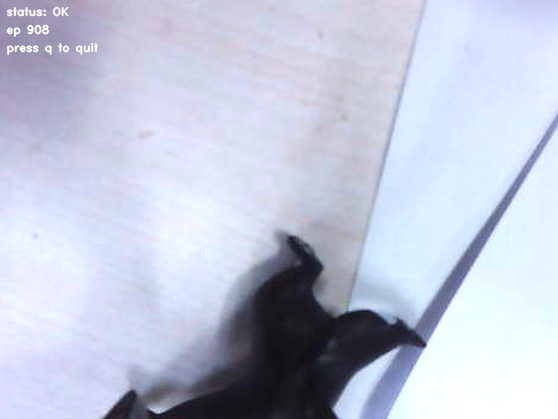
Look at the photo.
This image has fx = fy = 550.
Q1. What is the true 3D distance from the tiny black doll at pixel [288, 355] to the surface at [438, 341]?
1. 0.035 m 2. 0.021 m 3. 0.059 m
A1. 1

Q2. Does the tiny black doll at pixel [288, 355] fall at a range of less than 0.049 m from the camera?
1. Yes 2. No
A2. 2

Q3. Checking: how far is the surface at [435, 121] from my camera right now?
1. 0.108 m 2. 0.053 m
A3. 1

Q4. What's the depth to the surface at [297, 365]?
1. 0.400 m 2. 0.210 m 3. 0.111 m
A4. 3

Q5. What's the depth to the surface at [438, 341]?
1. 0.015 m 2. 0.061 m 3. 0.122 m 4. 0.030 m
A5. 3

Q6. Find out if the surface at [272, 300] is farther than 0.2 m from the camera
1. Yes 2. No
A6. 2

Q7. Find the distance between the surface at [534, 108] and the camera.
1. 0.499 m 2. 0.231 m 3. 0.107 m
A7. 3

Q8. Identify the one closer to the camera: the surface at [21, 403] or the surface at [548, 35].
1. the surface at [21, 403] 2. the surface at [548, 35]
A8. 2

